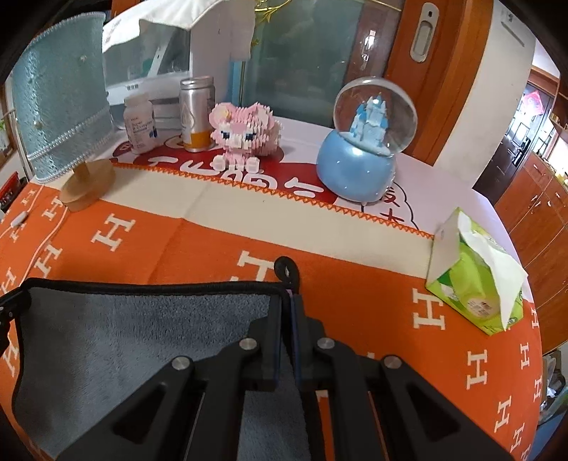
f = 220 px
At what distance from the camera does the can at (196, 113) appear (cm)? 24.3
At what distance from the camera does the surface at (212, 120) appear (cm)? 23.2
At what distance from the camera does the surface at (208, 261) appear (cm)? 18.2
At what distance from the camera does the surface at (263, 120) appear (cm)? 22.9
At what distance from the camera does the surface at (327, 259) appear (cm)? 20.2
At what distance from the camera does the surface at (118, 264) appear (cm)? 16.2
